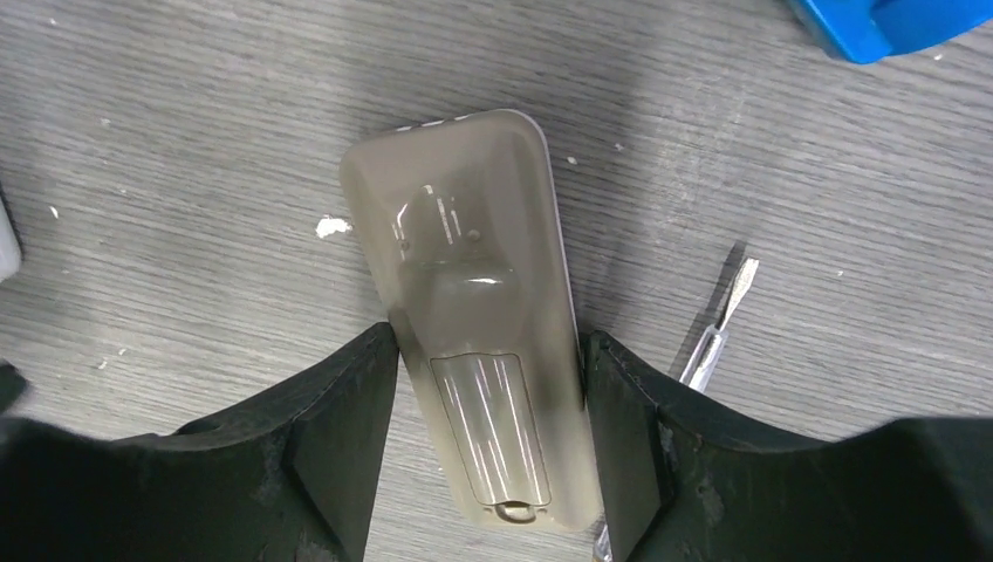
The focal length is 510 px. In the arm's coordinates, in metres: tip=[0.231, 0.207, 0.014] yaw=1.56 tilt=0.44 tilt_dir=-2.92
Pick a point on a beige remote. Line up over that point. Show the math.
Beige remote: at (480, 293)
Going straight down, the gripper lands at: (488, 339)
Gap right in the image ≈ 0.000 m
Gap up in the image ≈ 0.024 m
Image right, in the arm's axes = (cos(yaw), sin(yaw)) = (cos(1.56), sin(1.56)) = (0.011, 1.000)
Image up, in the arm's axes = (-sin(yaw), cos(yaw)) = (-1.000, 0.011)
Move = gap right * image right + gap up * image up = 0.000 * (0.011, 1.000) + 0.024 * (-1.000, 0.011) = (-0.024, 0.000) m
New position = tip + move = (0.231, 0.207) + (-0.024, 0.000) = (0.207, 0.207) m
Distance to move = sqrt((-0.024)^2 + 0.000^2) = 0.024 m
Lined up to begin with (within 0.02 m)? 0.024 >= 0.02, so no
